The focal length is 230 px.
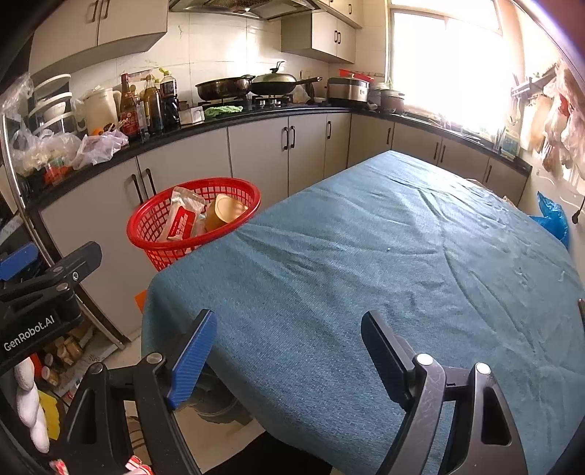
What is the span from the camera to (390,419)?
10.3 centimetres

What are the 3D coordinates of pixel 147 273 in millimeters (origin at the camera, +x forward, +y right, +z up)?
(786, -578, -85)

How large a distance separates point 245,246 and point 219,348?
11.3 cm

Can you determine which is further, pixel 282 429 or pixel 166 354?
pixel 282 429

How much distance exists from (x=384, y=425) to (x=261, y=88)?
1497 mm

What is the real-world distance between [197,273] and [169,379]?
0.147 meters

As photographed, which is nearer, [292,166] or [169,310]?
[169,310]

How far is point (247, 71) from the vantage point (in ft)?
3.864

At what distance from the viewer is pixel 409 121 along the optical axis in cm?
120.1

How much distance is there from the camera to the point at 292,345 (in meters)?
0.150

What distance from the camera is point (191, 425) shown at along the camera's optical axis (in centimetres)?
59.5

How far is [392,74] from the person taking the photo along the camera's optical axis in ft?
4.732

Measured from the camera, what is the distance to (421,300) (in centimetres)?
17.9

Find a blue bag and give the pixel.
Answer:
(552, 215)

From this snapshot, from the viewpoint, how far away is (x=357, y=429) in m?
0.100

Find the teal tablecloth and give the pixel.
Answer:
(384,255)

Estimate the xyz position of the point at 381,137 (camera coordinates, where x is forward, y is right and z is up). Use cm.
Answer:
(140.6, 68.6, 85.5)

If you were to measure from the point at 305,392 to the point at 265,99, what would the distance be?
1.360 m
